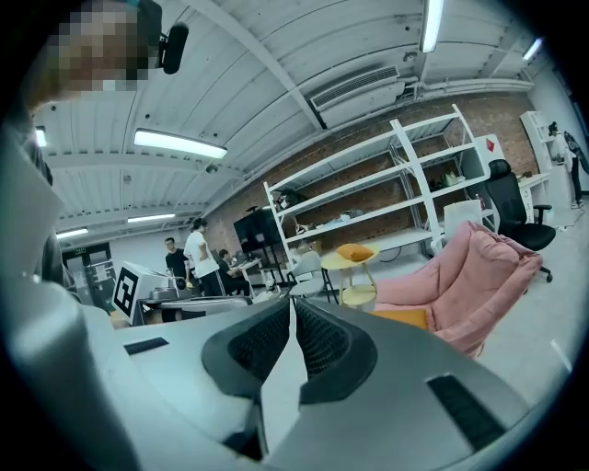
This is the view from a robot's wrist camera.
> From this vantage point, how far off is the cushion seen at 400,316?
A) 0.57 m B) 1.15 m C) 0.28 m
A
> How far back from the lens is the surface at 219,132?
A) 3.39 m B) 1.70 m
B
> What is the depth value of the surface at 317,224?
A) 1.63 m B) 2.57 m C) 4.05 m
B
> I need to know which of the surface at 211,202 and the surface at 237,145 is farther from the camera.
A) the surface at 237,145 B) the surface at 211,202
B
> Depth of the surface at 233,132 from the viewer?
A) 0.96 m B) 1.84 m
B
